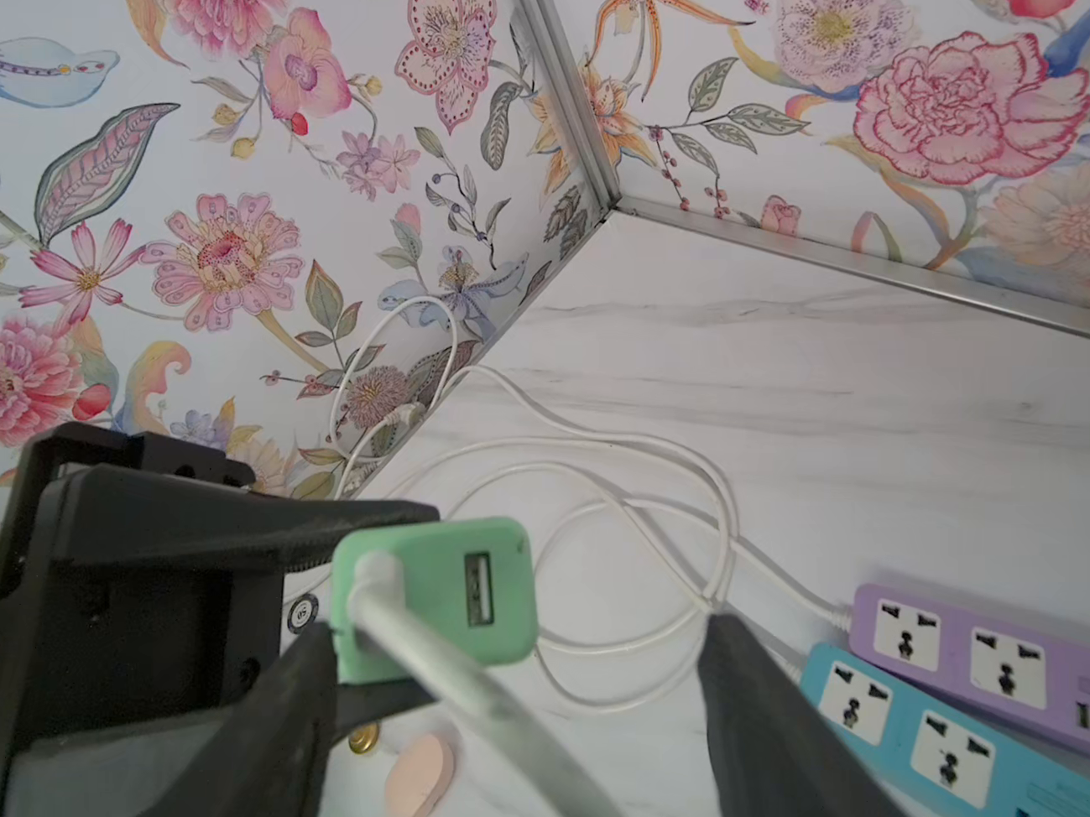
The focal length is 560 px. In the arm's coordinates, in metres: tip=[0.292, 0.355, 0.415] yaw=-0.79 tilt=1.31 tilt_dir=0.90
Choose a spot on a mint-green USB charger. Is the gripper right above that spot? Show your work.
Mint-green USB charger: pixel (457, 600)
Where the gripper would land: (513, 661)
Gap right in the image ~ -0.010 m
Gap up in the image ~ 0.011 m
Image right, in the arm's axes = (cos(yaw), sin(yaw)) = (cos(-0.79), sin(-0.79)) = (0.704, -0.710)
Image up, in the arm's axes = (-sin(yaw), cos(yaw)) = (0.710, 0.704)
Move = gap right * image right + gap up * image up = -0.010 * (0.704, -0.710) + 0.011 * (0.710, 0.704) = (0.001, 0.015) m
New position = tip + move = (0.292, 0.355) + (0.001, 0.015) = (0.293, 0.370) m
Length of the move = sqrt(0.001**2 + 0.015**2) = 0.015 m
Lined up (within 0.02 m)? 0.015 < 0.02, so yes
